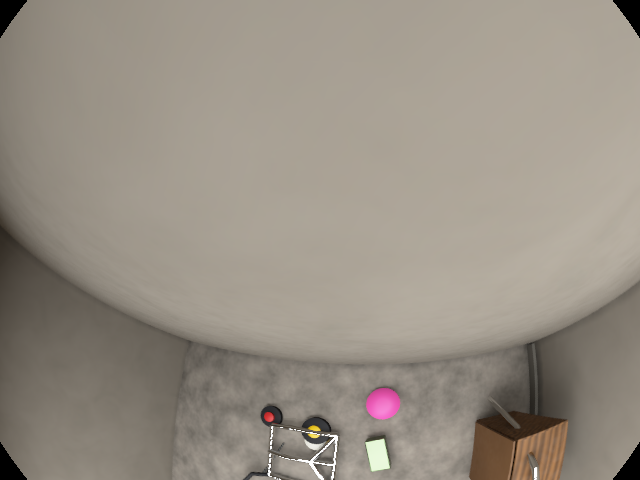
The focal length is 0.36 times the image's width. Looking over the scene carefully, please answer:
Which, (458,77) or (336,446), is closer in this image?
(458,77)

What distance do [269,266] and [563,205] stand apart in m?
0.30

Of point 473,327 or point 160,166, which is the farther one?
point 473,327

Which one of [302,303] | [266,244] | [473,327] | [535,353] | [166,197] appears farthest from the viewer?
[535,353]

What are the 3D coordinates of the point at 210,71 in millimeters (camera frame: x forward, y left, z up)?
(80, 53, 81)

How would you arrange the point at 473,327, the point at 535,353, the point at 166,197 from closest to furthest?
the point at 166,197
the point at 473,327
the point at 535,353

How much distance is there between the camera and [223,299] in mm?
388

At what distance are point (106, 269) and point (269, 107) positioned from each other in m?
0.61

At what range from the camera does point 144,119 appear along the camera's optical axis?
3.86 inches

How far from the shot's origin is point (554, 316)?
0.46 m

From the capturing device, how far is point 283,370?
192.0 cm

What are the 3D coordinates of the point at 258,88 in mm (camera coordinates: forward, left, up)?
(89, 29, 72)

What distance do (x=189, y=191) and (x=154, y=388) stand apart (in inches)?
116.71

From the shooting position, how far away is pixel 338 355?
3.512 ft

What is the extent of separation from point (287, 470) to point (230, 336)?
1706 millimetres

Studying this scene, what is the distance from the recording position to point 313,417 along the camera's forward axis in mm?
1564

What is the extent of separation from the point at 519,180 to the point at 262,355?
2230 millimetres

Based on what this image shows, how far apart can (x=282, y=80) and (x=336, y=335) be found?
22.77 inches

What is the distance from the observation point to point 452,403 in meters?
1.28

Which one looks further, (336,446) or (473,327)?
(336,446)

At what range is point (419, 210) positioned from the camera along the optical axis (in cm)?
15.0

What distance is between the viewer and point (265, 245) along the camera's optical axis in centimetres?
20.9

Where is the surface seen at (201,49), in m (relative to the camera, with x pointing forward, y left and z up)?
(0.069, 0.055, 0.088)
